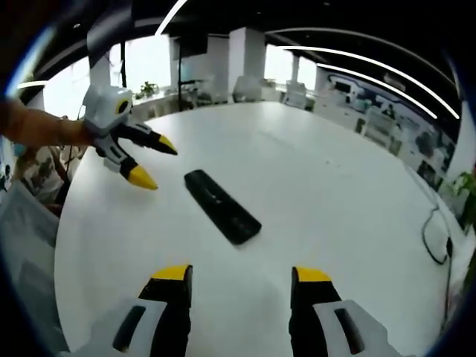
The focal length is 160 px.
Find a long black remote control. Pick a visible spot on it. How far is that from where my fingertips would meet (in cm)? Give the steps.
Where the fingertips would meet: pixel (252, 254), depth ~ 12.8 cm
Long black remote control: pixel (239, 226), depth ~ 17.5 cm
Ahead = object depth - fingertip depth = 17.5 - 12.8 = 4.7 cm
Right of the fingertips ~ -1.2 cm
Down from the fingertips ~ -1.4 cm
Straight-line distance = sqrt(ahead**2 + right**2 + down**2) = sqrt(4.7**2 + (-1.2)**2 + (-1.4)**2) = 5.0 cm
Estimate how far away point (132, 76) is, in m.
1.742
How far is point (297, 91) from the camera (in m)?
2.277
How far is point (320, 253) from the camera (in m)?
0.161
